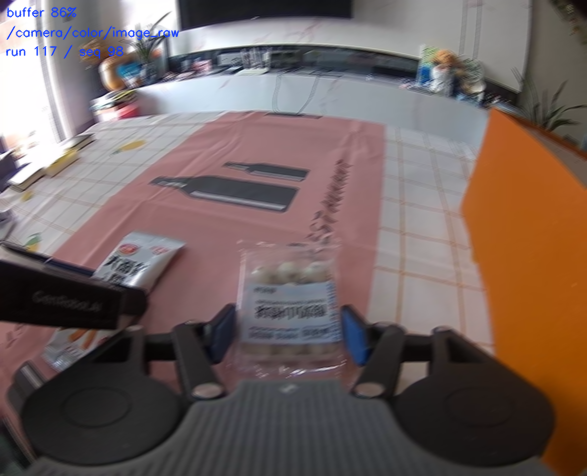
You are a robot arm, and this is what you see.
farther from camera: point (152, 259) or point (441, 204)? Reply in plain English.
My answer is point (441, 204).
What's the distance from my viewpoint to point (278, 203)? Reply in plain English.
Approximately 24.8 centimeters.
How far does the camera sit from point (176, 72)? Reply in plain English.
171.4 centimeters or so.
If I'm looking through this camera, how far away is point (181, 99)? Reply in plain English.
161.8 centimeters.
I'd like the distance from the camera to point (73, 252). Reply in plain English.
20.5 centimeters.
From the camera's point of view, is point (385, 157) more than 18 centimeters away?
Yes.
